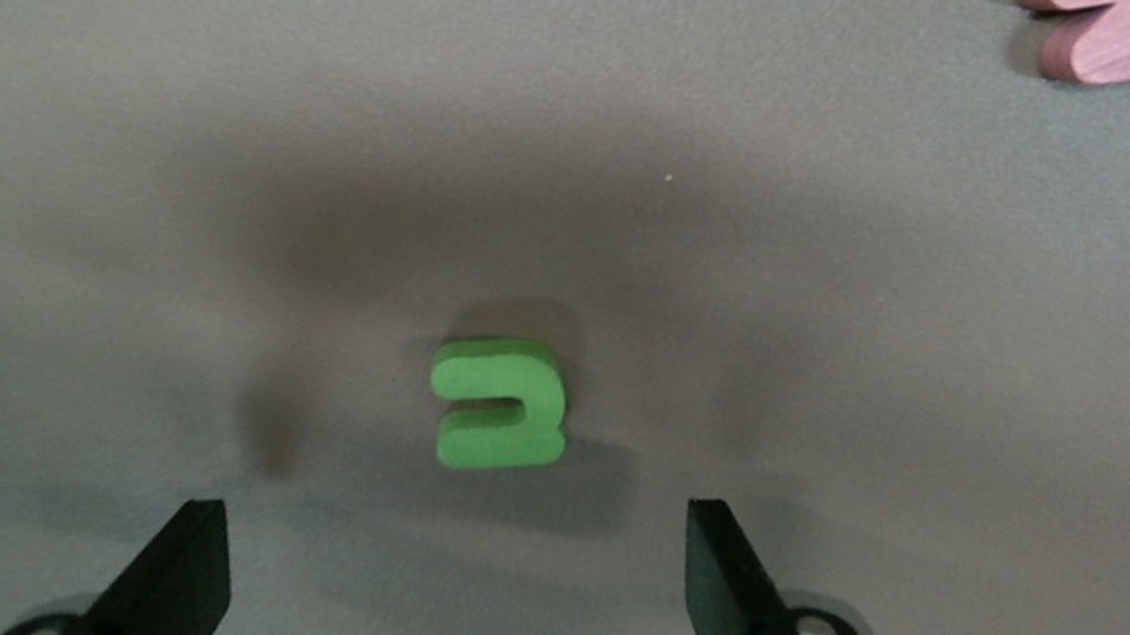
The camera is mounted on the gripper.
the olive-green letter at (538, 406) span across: 2.3cm
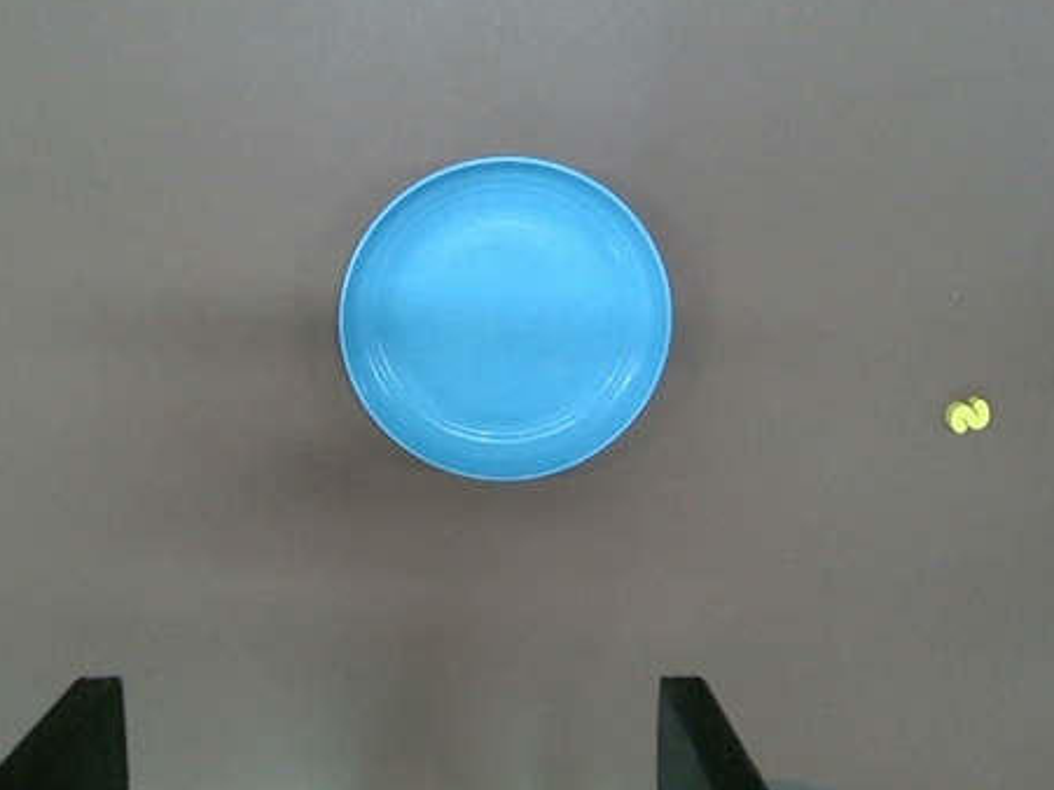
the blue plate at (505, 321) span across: 19.7cm
